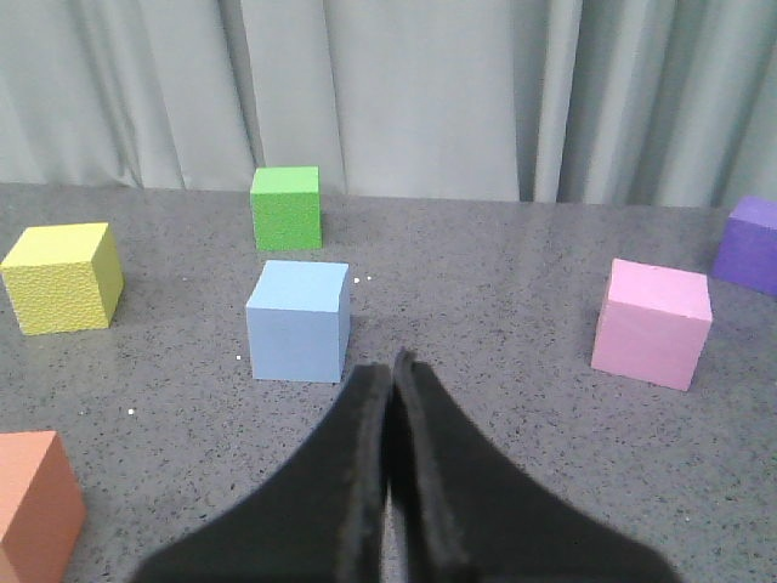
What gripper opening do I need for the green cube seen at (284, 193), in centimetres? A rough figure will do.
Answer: Roughly 6 centimetres.
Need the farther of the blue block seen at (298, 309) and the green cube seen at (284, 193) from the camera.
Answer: The green cube is further away.
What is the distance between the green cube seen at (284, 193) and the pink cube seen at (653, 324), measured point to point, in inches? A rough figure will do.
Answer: Somewhere around 13 inches.
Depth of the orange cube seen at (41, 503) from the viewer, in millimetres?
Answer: Looks like 269 millimetres.
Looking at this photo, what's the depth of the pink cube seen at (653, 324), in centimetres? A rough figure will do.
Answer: 39 centimetres, roughly.
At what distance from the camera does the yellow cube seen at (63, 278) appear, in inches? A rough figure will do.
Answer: The depth is 17 inches.
